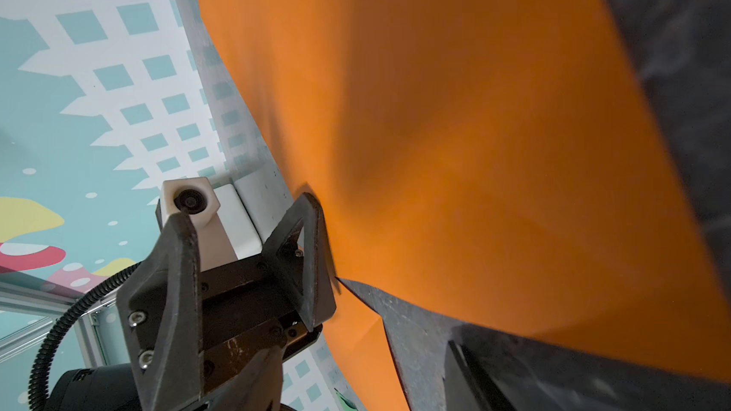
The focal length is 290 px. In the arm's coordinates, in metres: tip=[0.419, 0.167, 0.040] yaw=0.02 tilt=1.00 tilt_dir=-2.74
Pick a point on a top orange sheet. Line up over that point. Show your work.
Top orange sheet: pixel (438, 87)
Spot straight below the gripper: (426, 319)
Gap right in the image ≈ -0.013 m (as if seen from straight overhead; perspective puts the point's pixel right of the landing spot)
Gap up in the image ≈ 0.077 m
Image right, in the arm's axes = (cos(yaw), sin(yaw)) = (cos(0.02), sin(0.02)) = (1.000, 0.020)
Image up, in the arm's axes = (-sin(yaw), cos(yaw)) = (-0.020, 1.000)
Move = gap right × image right + gap up × image up = -0.013 × (1.000, 0.020) + 0.077 × (-0.020, 1.000) = (-0.015, 0.077) m
New position = tip + move = (0.419, 0.167) + (-0.015, 0.077) = (0.404, 0.244) m
Length of the move = √((-0.015)² + 0.077²) = 0.078 m
Lined up already (within 0.02 m)? 0.078 ≥ 0.02, so no
